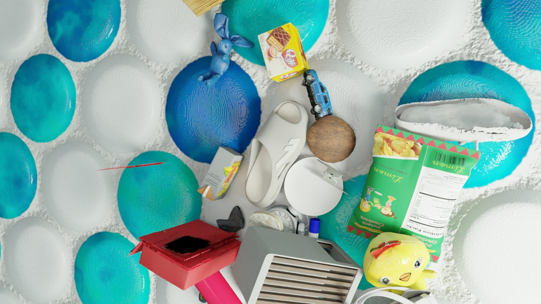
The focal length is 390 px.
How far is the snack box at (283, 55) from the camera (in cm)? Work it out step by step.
Edge pixels: (276, 27), (291, 78)
Physical size across the view ≈ 12.0 cm
Size in the image = √((291 − 276)² + (78 − 27)²) = 53 px
Depth = focal length × physical size ÷ size in the image = 390 × 12.0 ÷ 53 = 88.3 cm
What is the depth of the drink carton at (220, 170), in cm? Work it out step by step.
Edge pixels: (233, 149), (208, 198)
Physical size across the view ≈ 13.5 cm
Size in the image = √((233 − 208)² + (198 − 149)²) = 55 px
Depth = focal length × physical size ÷ size in the image = 390 × 13.5 ÷ 55 = 95.7 cm
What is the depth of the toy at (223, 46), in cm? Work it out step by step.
Edge pixels: (197, 80), (242, 36)
Physical size across the view ≈ 15.2 cm
Size in the image = √((242 − 197)² + (80 − 36)²) = 63 px
Depth = focal length × physical size ÷ size in the image = 390 × 15.2 ÷ 63 = 94.1 cm
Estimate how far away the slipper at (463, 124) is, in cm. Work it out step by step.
Edge pixels: (394, 124), (532, 124)
Physical size across the view ≈ 27.5 cm
Size in the image = 532 − 394 = 138 px
Depth = focal length × physical size ÷ size in the image = 390 × 27.5 ÷ 138 = 77.7 cm
